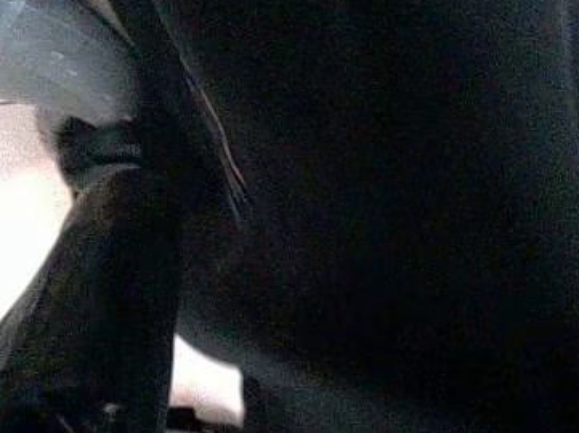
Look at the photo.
If I'm looking through this camera, how far away is point (84, 217), in inches? 3.2 inches
If I'm looking through this camera, how far away is point (50, 326), in inches? 2.6 inches
If I'm looking through this camera, how far away is point (97, 77), in inches? 15.2 inches
If I'm looking through this camera, how far away is point (77, 299), in inches? 2.7 inches
